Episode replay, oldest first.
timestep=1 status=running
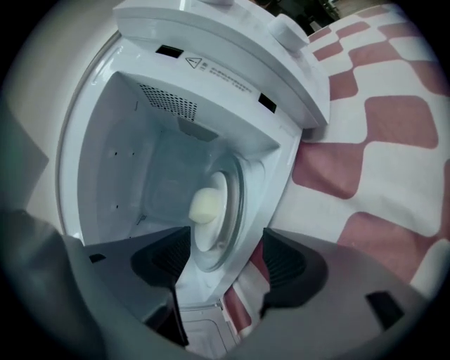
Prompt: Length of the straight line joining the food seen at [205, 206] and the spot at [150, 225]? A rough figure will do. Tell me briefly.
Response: About 239 millimeters.

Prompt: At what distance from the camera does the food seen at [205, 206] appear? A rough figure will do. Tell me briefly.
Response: I'd say 171 millimeters.

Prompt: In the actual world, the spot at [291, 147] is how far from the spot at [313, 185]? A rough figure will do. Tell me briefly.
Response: About 52 millimeters, straight-line.

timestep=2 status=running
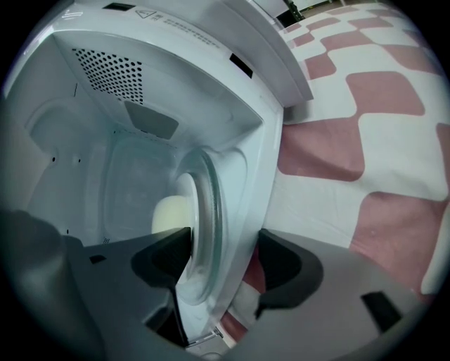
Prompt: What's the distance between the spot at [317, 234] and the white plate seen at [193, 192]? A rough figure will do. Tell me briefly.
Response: About 125 millimeters apart.

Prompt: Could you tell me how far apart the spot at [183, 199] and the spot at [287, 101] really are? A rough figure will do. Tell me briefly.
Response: They're about 165 millimeters apart.

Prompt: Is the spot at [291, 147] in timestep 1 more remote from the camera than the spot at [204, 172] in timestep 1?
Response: no

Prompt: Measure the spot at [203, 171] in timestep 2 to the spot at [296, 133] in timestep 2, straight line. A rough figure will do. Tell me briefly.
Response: Best guess: 114 millimeters.

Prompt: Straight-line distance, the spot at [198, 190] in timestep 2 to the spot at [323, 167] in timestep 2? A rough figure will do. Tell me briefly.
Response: About 124 millimeters apart.

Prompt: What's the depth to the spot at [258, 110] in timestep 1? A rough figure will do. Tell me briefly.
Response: Around 87 millimeters.

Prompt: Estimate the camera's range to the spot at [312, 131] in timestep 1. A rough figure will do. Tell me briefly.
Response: I'd estimate 116 millimeters.

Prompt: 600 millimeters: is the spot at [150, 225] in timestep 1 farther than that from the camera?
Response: no

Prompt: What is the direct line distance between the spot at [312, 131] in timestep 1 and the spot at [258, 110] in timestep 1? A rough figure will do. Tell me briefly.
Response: About 95 millimeters apart.

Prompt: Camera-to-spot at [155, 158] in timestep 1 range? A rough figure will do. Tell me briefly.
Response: 266 millimeters or so.

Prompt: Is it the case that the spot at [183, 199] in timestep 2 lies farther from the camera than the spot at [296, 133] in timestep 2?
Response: yes

